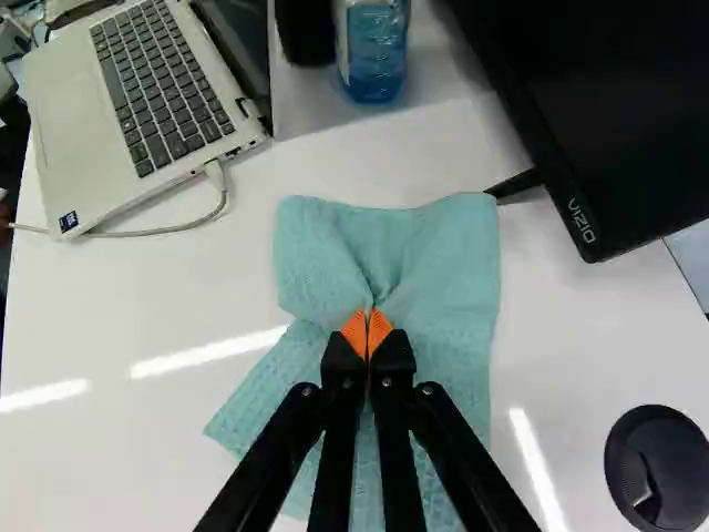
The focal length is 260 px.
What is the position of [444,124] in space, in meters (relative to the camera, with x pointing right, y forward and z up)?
(0.082, 0.271, 0.157)

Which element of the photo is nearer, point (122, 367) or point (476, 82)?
point (122, 367)

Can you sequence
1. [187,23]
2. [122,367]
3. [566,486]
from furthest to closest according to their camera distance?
[187,23], [122,367], [566,486]

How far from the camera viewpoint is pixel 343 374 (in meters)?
0.125

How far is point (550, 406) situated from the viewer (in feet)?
0.642

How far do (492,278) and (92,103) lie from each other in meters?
0.458

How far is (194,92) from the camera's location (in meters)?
0.278

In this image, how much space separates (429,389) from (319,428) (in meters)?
0.055

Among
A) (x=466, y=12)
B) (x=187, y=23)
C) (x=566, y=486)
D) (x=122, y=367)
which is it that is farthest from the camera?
(x=187, y=23)

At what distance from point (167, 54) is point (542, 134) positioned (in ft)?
1.326

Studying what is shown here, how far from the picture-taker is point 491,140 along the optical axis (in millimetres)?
264

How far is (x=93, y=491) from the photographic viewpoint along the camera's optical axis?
7.25 inches

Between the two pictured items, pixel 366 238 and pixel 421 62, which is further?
pixel 421 62

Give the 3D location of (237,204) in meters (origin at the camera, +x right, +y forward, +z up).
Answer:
(-0.121, 0.251, 0.069)

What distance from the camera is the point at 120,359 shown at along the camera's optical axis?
0.212m

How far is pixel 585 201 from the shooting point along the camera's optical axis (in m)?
0.171

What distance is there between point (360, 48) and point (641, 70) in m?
0.204

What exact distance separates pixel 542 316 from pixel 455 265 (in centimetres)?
8.4

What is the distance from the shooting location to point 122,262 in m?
0.236

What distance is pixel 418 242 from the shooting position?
217mm

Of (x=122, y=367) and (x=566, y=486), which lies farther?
(x=122, y=367)

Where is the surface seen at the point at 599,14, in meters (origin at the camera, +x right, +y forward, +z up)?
(0.126, 0.133, 0.140)

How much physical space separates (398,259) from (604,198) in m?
0.137
